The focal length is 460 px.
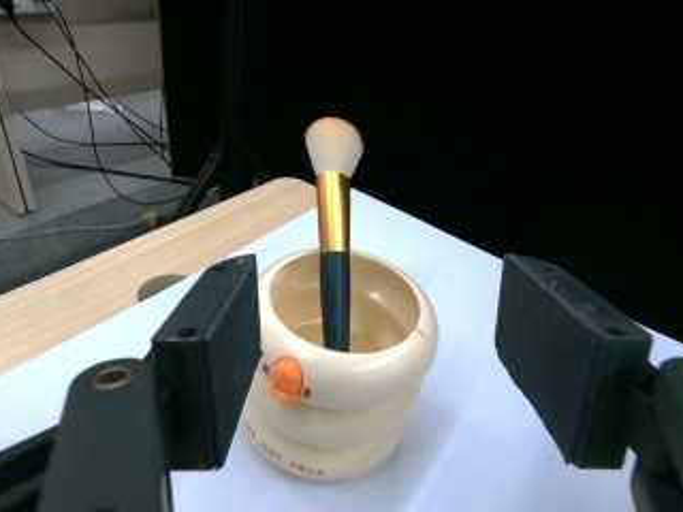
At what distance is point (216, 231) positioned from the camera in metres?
0.483

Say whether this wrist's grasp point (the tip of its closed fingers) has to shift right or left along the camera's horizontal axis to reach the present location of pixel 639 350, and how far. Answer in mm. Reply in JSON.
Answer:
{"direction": "right", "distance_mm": 34}

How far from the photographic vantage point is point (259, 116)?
4.422ft

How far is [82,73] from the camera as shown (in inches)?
56.46

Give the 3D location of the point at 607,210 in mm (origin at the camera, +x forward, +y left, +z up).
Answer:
(807, -467, 81)

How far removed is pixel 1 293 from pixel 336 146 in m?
1.374

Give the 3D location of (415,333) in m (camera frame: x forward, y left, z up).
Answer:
(0.226, -0.036, -0.038)

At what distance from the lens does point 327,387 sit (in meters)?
0.207

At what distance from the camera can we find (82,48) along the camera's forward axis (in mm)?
1415

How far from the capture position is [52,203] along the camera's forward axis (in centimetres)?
160.9

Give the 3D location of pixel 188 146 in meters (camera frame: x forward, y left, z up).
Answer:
(1.544, 0.508, 0.366)

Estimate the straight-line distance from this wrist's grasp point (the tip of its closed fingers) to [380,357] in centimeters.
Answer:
10.6

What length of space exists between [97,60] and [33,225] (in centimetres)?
56.9

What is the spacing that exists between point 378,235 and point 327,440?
0.916 ft

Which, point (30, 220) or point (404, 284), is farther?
point (30, 220)

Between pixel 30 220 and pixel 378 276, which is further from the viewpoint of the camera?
pixel 30 220

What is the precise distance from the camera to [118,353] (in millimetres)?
316

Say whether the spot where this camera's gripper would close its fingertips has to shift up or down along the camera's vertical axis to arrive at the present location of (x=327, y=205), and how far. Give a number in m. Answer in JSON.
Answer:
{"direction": "up", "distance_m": 0.035}

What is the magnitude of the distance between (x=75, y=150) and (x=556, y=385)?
2205 mm

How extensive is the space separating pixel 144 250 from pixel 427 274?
270 millimetres

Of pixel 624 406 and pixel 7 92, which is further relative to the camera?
pixel 7 92

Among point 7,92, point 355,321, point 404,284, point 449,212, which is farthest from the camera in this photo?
point 7,92

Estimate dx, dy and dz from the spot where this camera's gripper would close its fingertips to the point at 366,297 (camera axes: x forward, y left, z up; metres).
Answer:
(0.173, -0.005, -0.018)

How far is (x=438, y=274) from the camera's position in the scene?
44.2 centimetres

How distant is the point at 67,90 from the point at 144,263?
132.8cm

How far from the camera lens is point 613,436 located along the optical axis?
7.3 cm

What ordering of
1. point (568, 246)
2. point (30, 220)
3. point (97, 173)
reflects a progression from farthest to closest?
point (97, 173), point (30, 220), point (568, 246)
